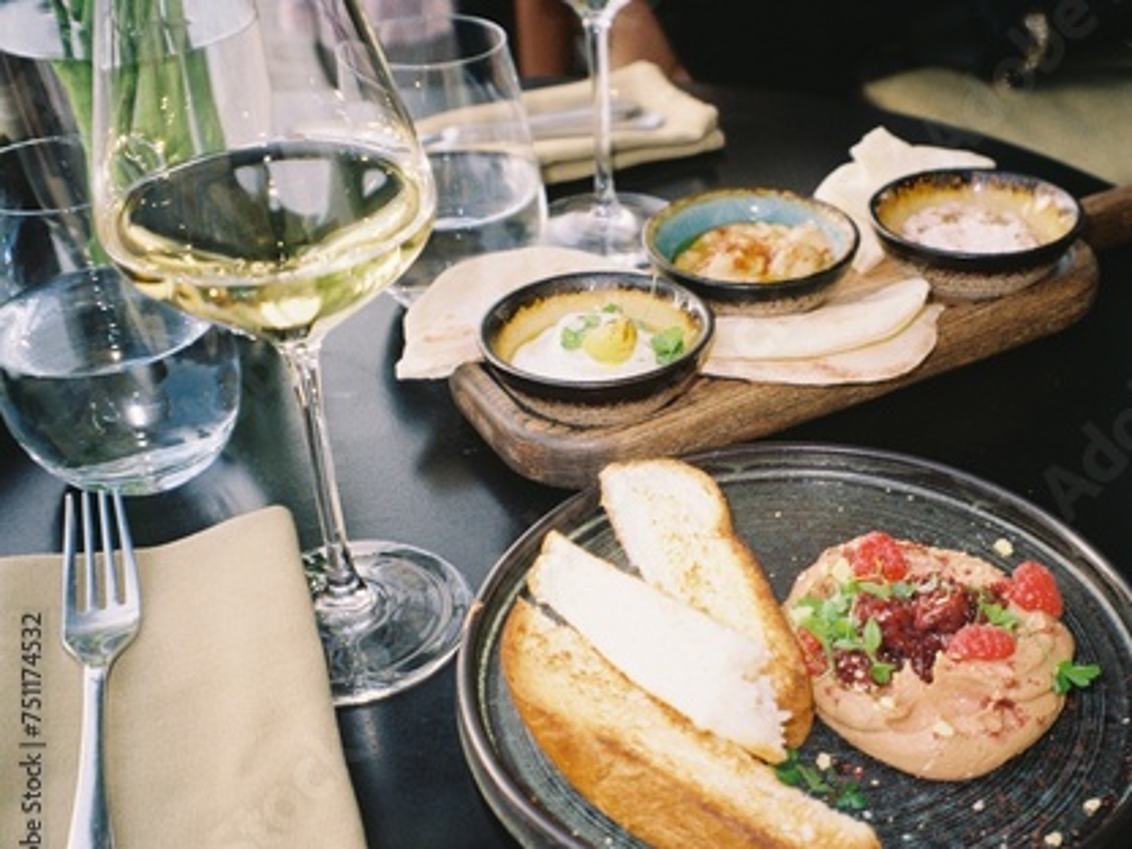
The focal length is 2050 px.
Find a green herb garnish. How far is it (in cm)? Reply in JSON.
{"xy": [847, 627], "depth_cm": 68.6}
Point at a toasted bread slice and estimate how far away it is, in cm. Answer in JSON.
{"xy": [706, 564], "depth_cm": 71.6}
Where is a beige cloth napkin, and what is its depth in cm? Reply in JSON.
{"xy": [627, 142], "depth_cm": 101.9}
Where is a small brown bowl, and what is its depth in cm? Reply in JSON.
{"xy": [570, 346], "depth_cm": 81.6}
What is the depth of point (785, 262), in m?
0.887
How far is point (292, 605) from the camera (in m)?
0.708
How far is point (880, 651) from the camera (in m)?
0.684
